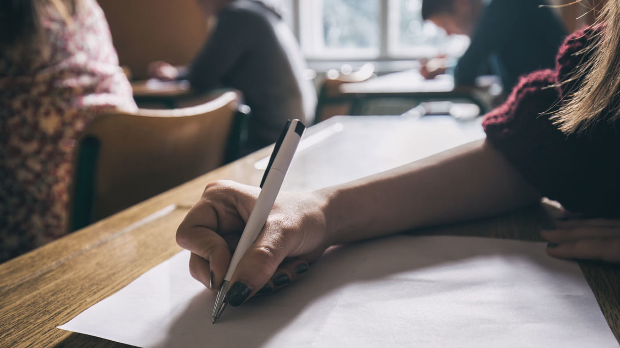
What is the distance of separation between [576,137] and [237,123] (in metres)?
0.83

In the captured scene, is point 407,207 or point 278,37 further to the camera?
point 278,37

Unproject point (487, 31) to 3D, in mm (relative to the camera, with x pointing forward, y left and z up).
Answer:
(2131, -820, 657)

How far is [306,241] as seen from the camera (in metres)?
0.41

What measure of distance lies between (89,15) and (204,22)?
4033mm

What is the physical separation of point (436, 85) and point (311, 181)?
1948 mm

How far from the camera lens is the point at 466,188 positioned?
1.76 ft

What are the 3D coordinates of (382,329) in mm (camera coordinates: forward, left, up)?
(322, -50, -109)

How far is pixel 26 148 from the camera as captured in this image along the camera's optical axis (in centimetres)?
91

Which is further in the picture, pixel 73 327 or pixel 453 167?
pixel 453 167

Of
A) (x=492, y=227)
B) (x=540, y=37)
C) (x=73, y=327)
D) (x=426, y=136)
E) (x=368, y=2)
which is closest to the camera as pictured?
(x=73, y=327)

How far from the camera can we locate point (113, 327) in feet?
1.09

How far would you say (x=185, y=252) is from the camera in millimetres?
465

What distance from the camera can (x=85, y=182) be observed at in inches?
30.0

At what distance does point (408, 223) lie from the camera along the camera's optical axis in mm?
507

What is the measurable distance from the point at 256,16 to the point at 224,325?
1939mm

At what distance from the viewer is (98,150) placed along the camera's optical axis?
2.51 feet

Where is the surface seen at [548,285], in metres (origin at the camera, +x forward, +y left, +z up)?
(0.38, -0.20, -0.09)

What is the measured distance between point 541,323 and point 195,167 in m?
0.85

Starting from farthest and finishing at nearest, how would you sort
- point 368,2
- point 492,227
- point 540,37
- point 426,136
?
point 368,2 → point 540,37 → point 426,136 → point 492,227

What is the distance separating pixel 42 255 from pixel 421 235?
0.39 m

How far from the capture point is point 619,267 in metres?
0.41

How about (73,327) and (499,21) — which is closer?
(73,327)
